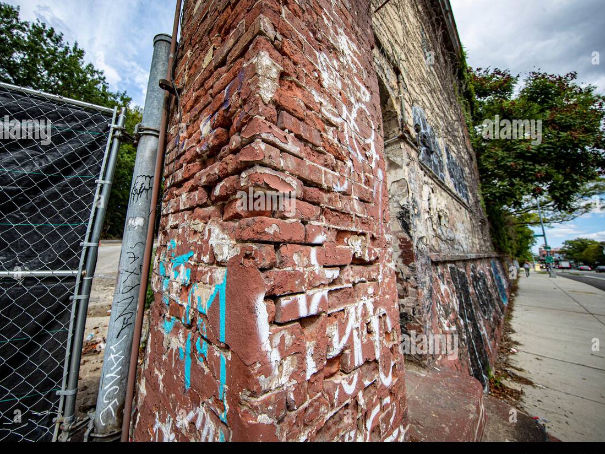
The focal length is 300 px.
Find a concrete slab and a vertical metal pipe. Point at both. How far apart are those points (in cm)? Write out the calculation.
Concrete slab: at (444, 405), depth ≈ 187.6 cm
Vertical metal pipe: at (130, 254), depth ≈ 171.5 cm
Gap in the image plane ≈ 214.9 cm
Depth gap = 187.6 - 171.5 = 16.1 cm
Straight-line distance = √(gap in the image plane² + depth gap²) = √(214.9² + 16.1²) = 215.5 cm
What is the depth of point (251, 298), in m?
1.048
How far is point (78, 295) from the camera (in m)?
1.618
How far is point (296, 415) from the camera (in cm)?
108.0
